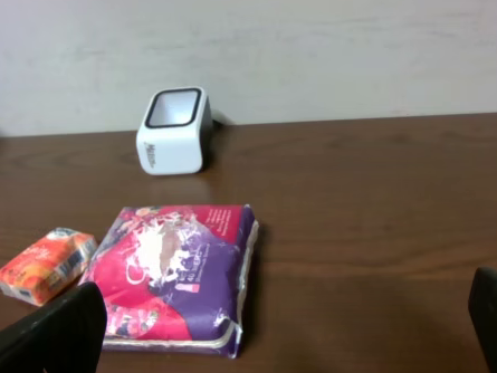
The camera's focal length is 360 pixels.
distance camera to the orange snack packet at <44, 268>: 32.2 centimeters.
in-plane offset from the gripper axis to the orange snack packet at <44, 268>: 21.1 centimeters left, 13.8 centimeters down.
